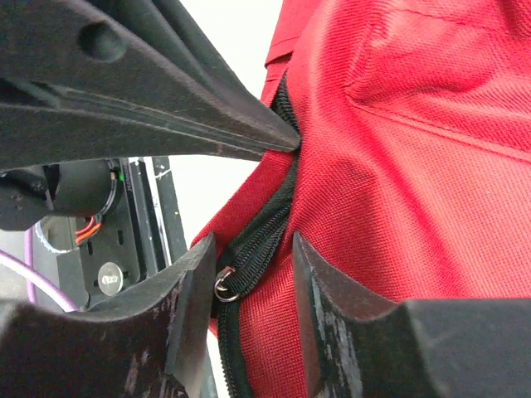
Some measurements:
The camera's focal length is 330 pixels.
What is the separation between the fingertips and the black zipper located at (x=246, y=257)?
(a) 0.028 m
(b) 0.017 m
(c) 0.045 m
b
